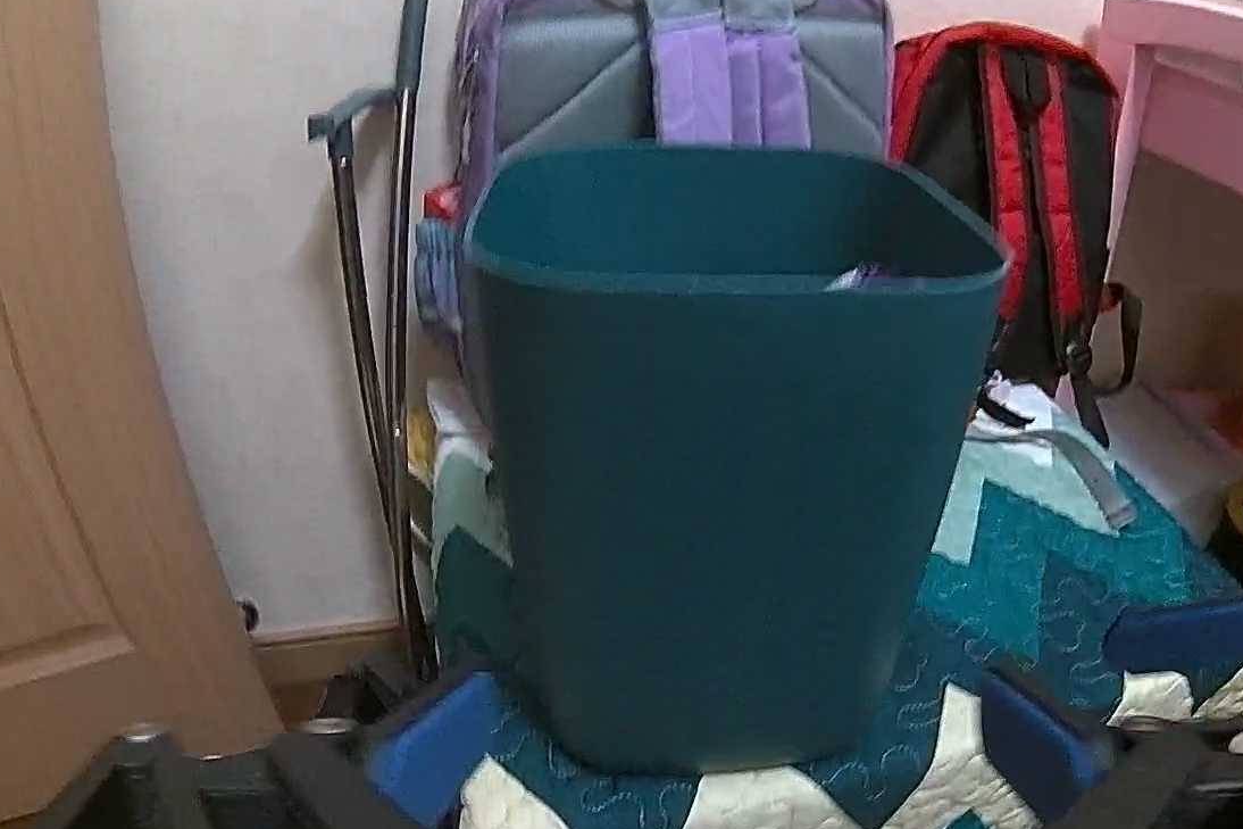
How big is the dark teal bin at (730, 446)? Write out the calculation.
Physical size ≈ 34.3 cm
Edges: (724, 150), (784, 762)
Apparent size = √((784 - 724)² + (762 - 150)²) = 615 px
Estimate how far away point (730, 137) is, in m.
0.516
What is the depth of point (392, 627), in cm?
93.3
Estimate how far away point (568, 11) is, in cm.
45.9
